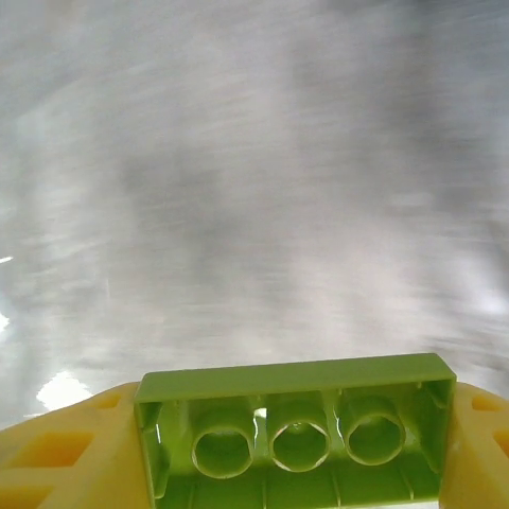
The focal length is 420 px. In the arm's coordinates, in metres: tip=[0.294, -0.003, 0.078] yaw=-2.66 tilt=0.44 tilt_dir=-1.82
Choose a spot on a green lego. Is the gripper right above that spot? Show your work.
Green lego: pixel (322, 434)
Spot straight below the gripper: (293, 411)
Offset right in the image ~ 0.001 m
Offset up in the image ~ 0.004 m
Image right, in the arm's axes = (cos(yaw), sin(yaw)) = (cos(-2.66), sin(-2.66)) = (-0.886, -0.463)
Image up, in the arm's axes = (-sin(yaw), cos(yaw)) = (0.463, -0.886)
Move = offset right * image right + offset up * image up = 0.001 * (-0.886, -0.463) + 0.004 * (0.463, -0.886) = (0.001, -0.004) m
Target = tip + move = (0.294, -0.003) + (0.001, -0.004) = (0.295, -0.007) m
Distance to move = sqrt(0.001**2 + (-0.004)**2) = 0.004 m
Lined up (within 0.02 m)? 0.004 < 0.02, so yes
